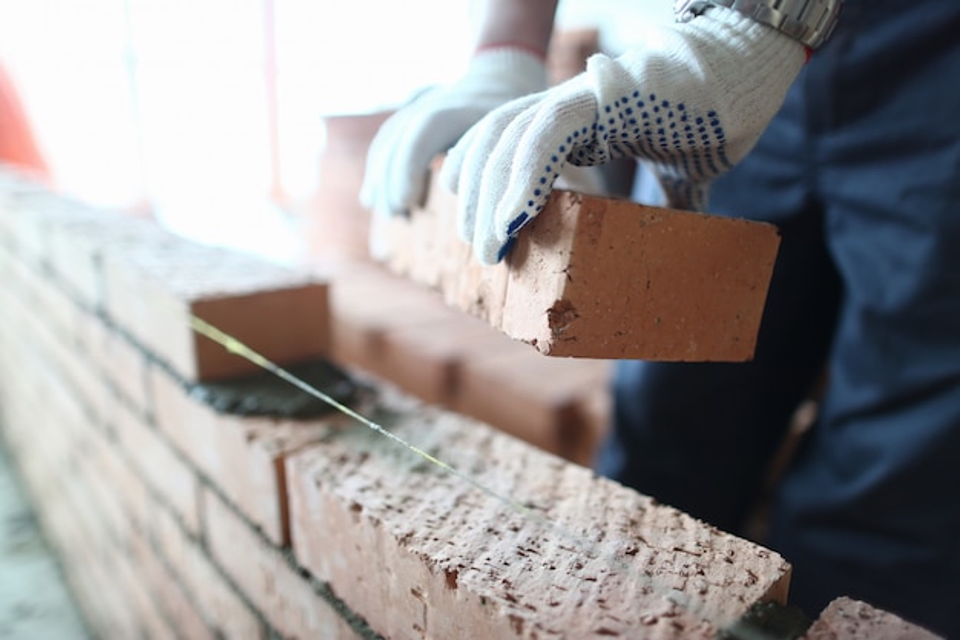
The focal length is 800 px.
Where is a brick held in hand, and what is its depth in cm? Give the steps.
Position in the image: (603, 278)
Edge pixels: (388, 257), (766, 293)
Size in the image = √((766 - 388)² + (293 - 257)²) = 380 px
Physical size ≈ 20.3 cm
Depth = focal length × physical size / size in the image = 800 × 20.3 / 380 = 42.7 cm
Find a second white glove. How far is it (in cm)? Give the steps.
Position in the image: (627, 115)
Edge pixels: (456, 192), (802, 48)
Size in the image = √((802 - 456)² + (192 - 48)²) = 375 px
Physical size ≈ 19.5 cm
Depth = focal length × physical size / size in the image = 800 × 19.5 / 375 = 41.6 cm
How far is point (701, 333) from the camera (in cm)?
45.3
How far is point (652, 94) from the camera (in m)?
0.400
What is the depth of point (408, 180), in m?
0.521
